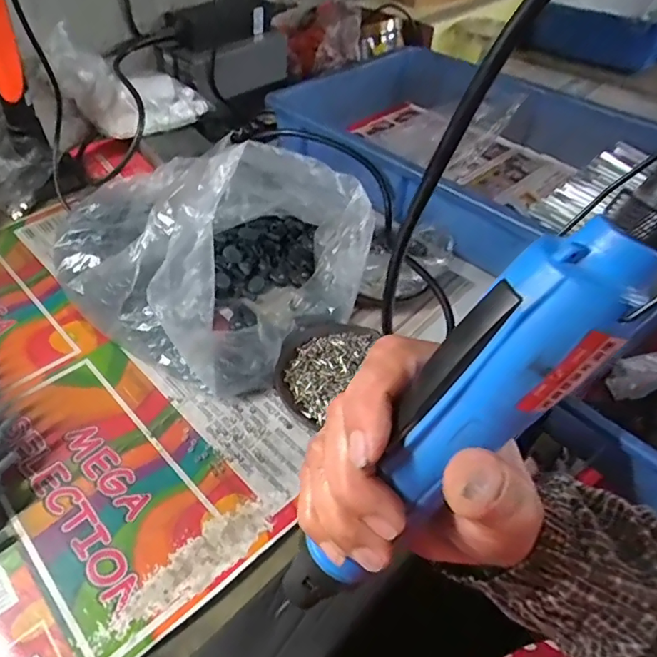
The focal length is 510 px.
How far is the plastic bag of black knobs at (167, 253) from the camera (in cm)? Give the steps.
Endpoints: (54, 264), (365, 264)
Real size ≈ 27.9 cm
Apparent size = 365 − 54 = 311 px
Distance = focal length × real size ÷ apparent size = 510 × 27.9 ÷ 311 = 45.8 cm
